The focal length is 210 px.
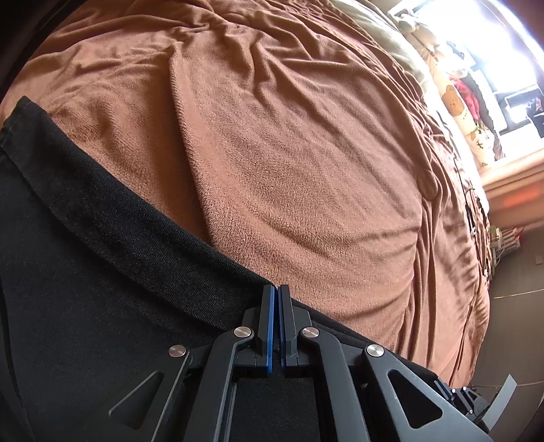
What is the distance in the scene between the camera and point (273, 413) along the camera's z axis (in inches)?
3.81

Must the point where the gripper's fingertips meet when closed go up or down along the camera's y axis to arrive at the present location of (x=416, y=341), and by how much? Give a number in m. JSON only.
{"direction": "down", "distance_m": 0.097}

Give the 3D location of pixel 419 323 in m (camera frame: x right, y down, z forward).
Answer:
(0.183, 0.110, 0.195)

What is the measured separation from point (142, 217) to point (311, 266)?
11.4cm

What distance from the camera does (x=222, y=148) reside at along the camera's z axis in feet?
0.449

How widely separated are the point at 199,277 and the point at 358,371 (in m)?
0.084

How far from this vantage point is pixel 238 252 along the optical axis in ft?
0.396

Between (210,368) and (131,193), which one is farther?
(131,193)

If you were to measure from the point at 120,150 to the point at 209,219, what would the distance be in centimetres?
8.0

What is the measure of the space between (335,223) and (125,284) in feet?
0.505

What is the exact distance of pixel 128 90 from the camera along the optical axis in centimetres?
10.6

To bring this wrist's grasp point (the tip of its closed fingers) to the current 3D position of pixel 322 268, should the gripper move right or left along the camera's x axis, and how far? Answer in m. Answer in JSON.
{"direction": "right", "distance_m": 0.037}

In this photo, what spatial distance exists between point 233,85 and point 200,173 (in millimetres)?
110

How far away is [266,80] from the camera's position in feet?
0.544

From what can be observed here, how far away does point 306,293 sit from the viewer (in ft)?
0.462

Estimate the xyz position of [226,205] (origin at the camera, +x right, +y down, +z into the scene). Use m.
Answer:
(-0.028, -0.018, 0.122)

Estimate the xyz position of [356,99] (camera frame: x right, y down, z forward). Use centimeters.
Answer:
(11.2, -18.4, 22.1)

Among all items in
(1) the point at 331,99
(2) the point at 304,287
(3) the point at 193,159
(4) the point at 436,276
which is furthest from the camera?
(4) the point at 436,276

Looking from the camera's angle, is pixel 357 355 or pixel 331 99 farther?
pixel 331 99

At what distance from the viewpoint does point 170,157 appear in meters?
0.116

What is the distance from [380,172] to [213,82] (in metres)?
0.204

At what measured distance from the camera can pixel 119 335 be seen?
0.253ft

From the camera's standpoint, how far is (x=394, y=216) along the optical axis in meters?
0.215

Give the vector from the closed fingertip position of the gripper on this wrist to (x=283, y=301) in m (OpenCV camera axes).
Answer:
(0.005, -0.003, -0.032)

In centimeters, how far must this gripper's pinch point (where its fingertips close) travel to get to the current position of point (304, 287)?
2.4

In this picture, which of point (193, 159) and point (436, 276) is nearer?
point (193, 159)

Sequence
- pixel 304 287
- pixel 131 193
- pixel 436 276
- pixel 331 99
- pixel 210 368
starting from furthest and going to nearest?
pixel 436 276 → pixel 331 99 → pixel 304 287 → pixel 131 193 → pixel 210 368
